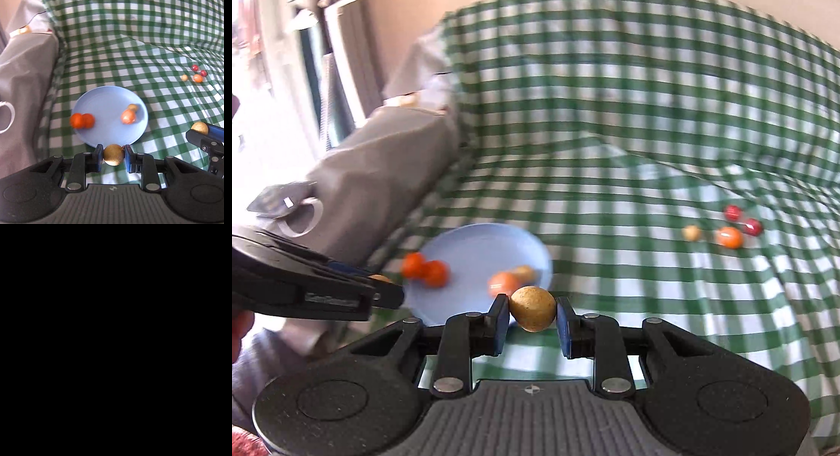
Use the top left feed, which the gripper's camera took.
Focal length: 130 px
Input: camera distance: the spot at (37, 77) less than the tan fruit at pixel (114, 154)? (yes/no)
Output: No.
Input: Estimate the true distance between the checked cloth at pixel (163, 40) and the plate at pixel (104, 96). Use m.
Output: Best guess: 0.485 meters.
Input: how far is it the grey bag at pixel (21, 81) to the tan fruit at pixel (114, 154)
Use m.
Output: They're about 0.289 meters apart.
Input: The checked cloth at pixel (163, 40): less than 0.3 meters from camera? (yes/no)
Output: No.
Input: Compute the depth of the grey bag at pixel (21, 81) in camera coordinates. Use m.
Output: It's 0.269 meters away.
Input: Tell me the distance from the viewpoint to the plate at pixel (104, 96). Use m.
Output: Somewhere near 0.398 meters.
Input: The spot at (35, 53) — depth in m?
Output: Close to 0.331 meters.
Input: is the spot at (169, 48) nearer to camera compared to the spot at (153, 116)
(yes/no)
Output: No.
